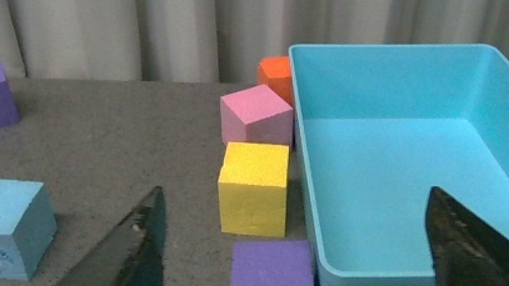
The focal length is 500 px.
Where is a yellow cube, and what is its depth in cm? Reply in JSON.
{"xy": [251, 182], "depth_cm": 43.1}
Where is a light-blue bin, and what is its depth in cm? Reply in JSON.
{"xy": [399, 120], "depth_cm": 62.6}
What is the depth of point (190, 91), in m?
0.695
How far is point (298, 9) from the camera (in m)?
0.686
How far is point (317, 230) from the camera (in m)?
0.332
